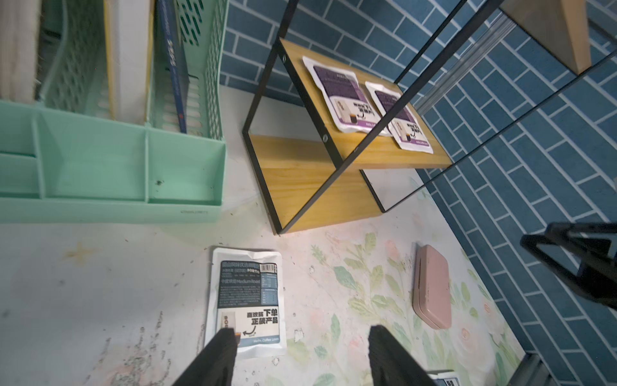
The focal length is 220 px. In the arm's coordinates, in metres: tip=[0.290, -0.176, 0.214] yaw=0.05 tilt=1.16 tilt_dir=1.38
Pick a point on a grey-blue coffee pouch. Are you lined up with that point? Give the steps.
Grey-blue coffee pouch: at (247, 294)
Going straight down, the gripper lands at: (214, 357)
Error right in the image ≈ 0.023 m
Error up in the image ≈ 0.062 m
Image right, in the arm's axes = (cos(yaw), sin(yaw)) = (cos(0.05), sin(0.05)) = (0.999, 0.050)
Image up, in the arm's axes = (-sin(yaw), cos(yaw)) = (-0.050, 0.999)
Move = error right × image right + error up × image up = 0.023 × (0.999, 0.050) + 0.062 × (-0.050, 0.999) = (0.020, 0.063) m
New position = tip + move = (0.290, -0.176) + (0.020, 0.063) = (0.310, -0.113) m
Distance to move = √(0.020² + 0.063²) = 0.066 m
Lined up (within 0.02 m)? 0.066 ≥ 0.02, so no
